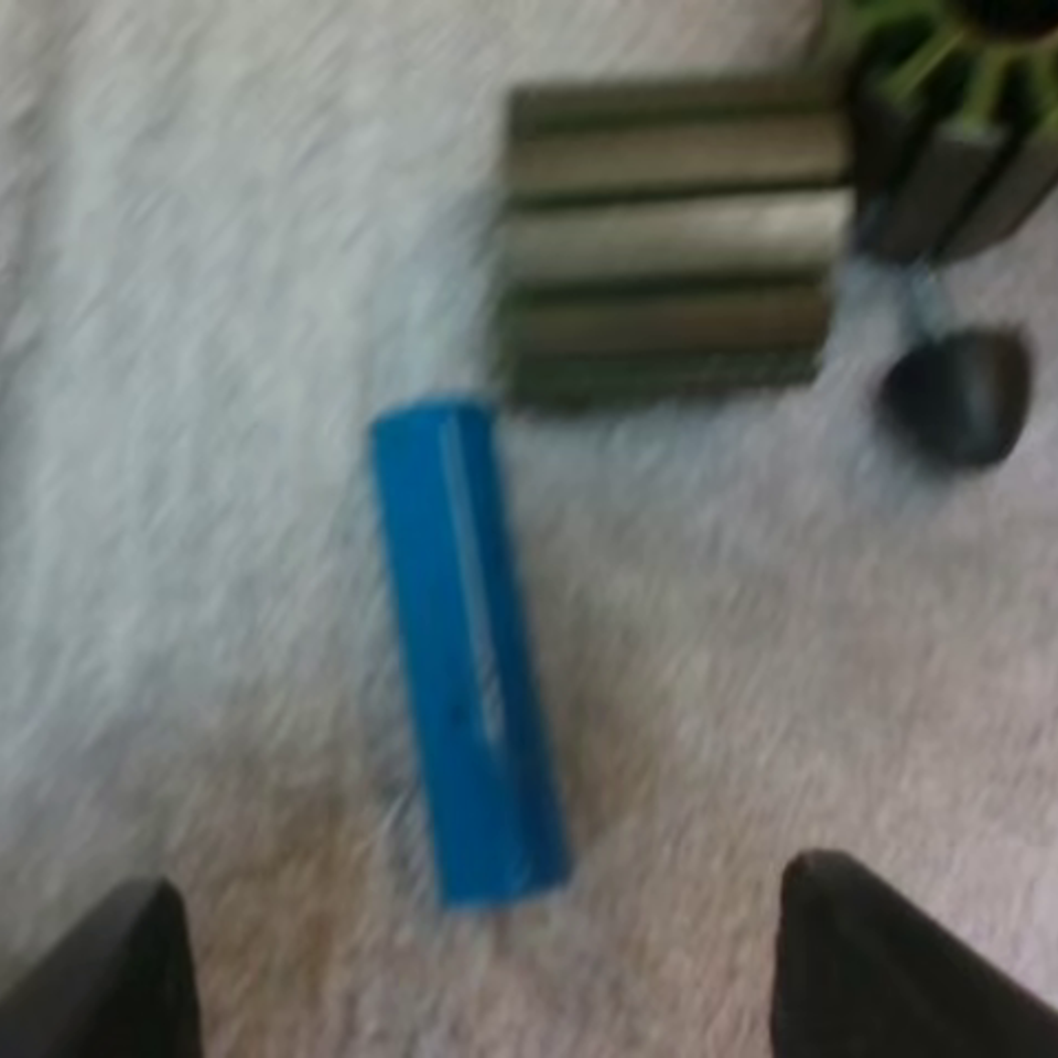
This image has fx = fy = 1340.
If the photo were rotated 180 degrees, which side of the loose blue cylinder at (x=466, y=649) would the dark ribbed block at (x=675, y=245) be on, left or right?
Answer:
left
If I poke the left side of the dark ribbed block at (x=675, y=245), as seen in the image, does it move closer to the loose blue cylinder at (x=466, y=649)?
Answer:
no
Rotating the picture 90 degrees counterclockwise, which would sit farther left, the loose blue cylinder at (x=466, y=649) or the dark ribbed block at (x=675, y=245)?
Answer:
the dark ribbed block
